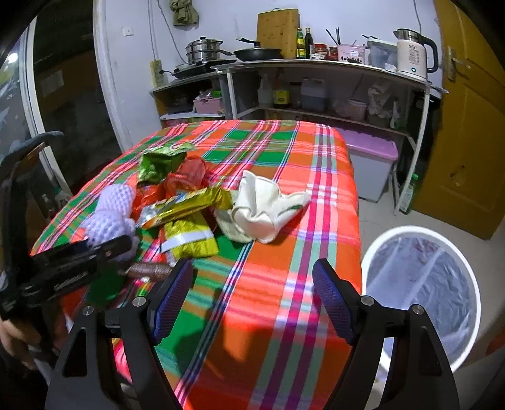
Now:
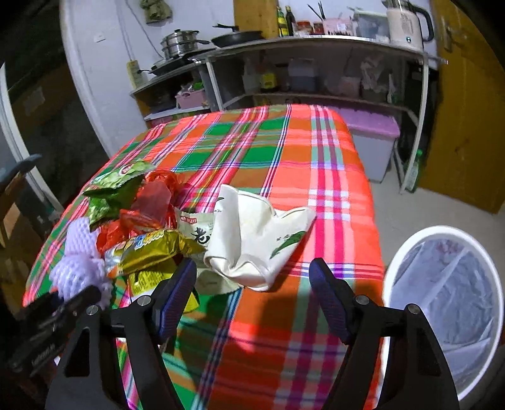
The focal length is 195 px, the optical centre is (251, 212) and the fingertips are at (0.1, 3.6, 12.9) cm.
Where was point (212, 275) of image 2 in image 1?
[233, 228]
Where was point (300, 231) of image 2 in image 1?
[299, 204]
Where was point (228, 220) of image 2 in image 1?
[249, 191]
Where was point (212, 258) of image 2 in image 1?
[239, 209]
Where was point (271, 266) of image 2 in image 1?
[278, 219]
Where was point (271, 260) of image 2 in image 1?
[278, 217]
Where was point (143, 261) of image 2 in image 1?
[183, 210]
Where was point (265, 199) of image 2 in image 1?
[275, 184]
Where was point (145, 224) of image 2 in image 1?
[187, 187]
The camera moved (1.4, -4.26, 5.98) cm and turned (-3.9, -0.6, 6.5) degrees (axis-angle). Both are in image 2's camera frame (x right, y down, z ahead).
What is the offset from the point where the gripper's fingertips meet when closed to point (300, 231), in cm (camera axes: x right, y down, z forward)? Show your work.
Same point in image 1: (299, 204)
Lens distortion: small
With the camera's turn undone = (299, 204) rotated by (3.9, 0.6, -6.5) degrees = (299, 185)
Parallax in y = 185 - 231 = -46 px
Pixels from centre = 185 - 212 = -27 px
Depth = (focal length * move down - pixels from centre * move ahead) / parallax = (195 * (-4.26) - (-27) * 5.98) / (-46) = (-830.7 - (-161.46)) / (-46) = -669.24 / (-46) = 14.5 cm
Right of the camera ≈ 3.8 cm
Down from the camera ≈ 1.5 cm
From the fingertips = (right, down, depth) - fingertips = (3.8, 1.5, 14.5) - (0.1, 3.6, 12.9) = (3.7, -2.1, 1.6) cm
Would the fingertips close on that exact spot? no
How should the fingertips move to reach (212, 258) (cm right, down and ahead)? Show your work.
Same point in image 1: (239, 209)
Lens distortion: small
With the camera's turn undone = (239, 209) rotated by (3.9, 0.6, -6.5) degrees = (240, 197)
Parallax in y = 197 - 258 = -61 px
Pixels from centre = 197 - 212 = -15 px
Depth = (focal length * move down - pixels from centre * move ahead) / parallax = (195 * (-4.26) - (-15) * 5.98) / (-61) = (-830.7 - (-89.7)) / (-61) = -741 / (-61) = 12.1 cm
Right of the camera ≈ -2.5 cm
Down from the camera ≈ 3.0 cm
From the fingertips = (right, down, depth) - fingertips = (-2.5, 3.0, 12.1) - (0.1, 3.6, 12.9) = (-2.6, -0.6, -0.8) cm
Would the fingertips close on that exact spot? maybe
